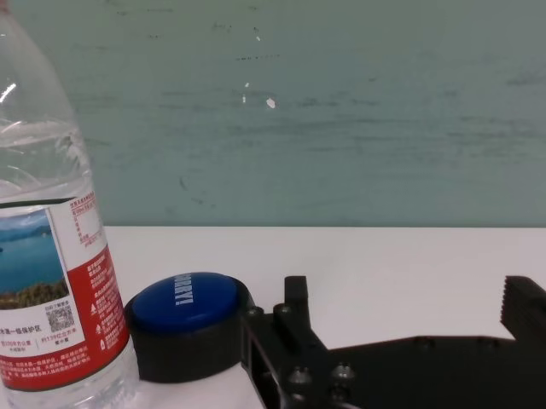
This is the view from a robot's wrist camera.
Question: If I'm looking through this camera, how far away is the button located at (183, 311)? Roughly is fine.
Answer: Approx. 295 mm

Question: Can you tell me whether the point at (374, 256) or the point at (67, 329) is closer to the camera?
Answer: The point at (67, 329)

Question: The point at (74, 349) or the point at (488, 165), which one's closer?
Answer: The point at (74, 349)

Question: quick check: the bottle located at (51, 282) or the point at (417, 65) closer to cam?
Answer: The bottle located at (51, 282)

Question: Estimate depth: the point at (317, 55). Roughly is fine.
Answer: Approx. 457 mm

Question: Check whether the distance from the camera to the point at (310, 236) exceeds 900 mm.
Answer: No

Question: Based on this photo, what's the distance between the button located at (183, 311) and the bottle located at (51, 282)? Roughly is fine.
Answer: Approx. 86 mm

